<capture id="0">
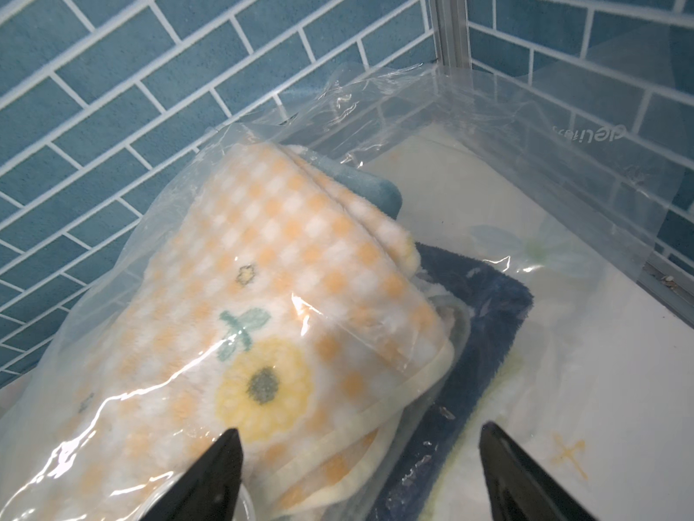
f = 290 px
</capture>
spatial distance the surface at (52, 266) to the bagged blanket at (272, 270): 47.2 cm
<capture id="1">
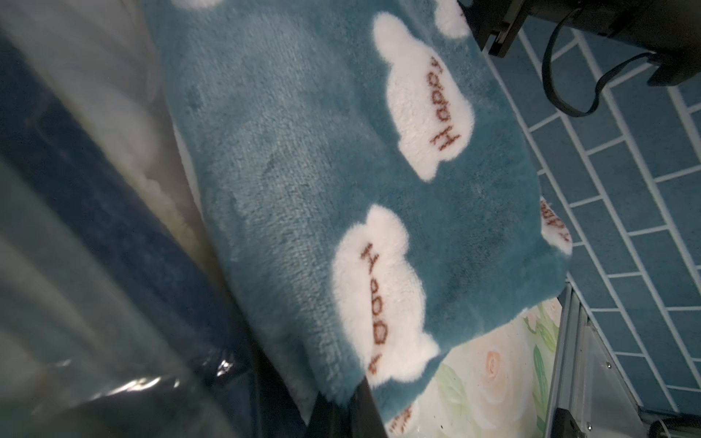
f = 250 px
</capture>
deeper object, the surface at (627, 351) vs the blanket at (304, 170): The surface at (627, 351)
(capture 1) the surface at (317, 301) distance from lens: 8.3 cm
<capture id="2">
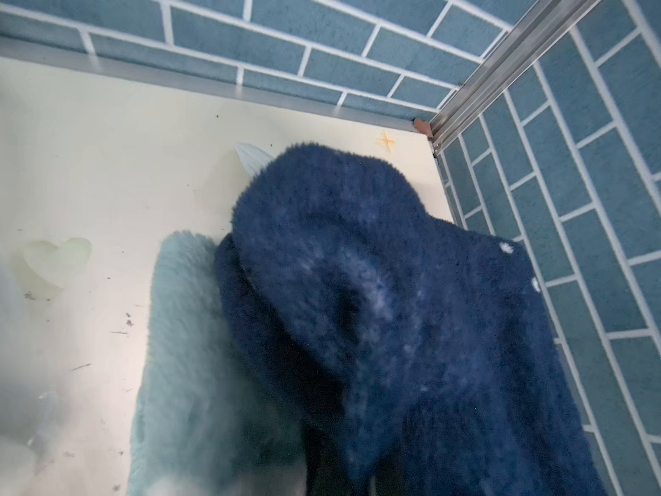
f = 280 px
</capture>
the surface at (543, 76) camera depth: 31.7 cm
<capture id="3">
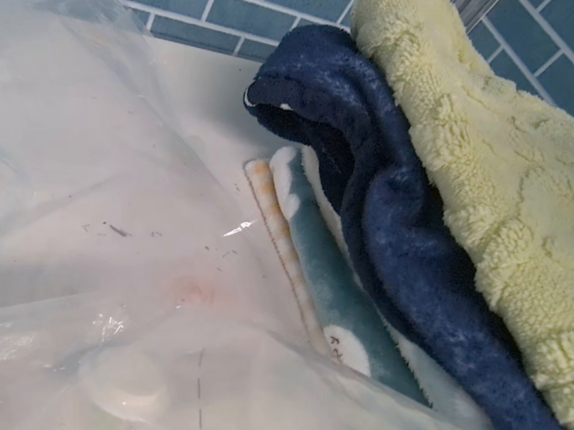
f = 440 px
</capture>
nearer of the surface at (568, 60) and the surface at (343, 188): The surface at (343, 188)
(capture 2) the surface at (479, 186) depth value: 40.6 cm
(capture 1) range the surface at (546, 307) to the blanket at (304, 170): 43.3 cm
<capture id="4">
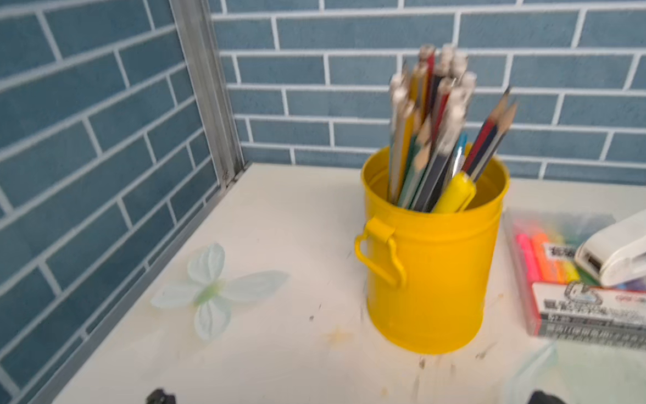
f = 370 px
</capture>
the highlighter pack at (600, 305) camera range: 25.3 cm
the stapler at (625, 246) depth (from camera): 25.2 cm
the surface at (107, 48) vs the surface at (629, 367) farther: The surface at (107, 48)
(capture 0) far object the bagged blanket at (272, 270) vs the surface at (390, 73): The surface at (390, 73)
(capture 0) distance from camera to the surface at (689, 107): 20.7 cm
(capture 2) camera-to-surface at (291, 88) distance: 32.3 cm
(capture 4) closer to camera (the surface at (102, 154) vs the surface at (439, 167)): The surface at (439, 167)
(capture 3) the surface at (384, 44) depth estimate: 30.3 cm
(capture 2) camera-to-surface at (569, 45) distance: 29.3 cm
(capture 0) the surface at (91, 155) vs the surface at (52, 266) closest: The surface at (91, 155)
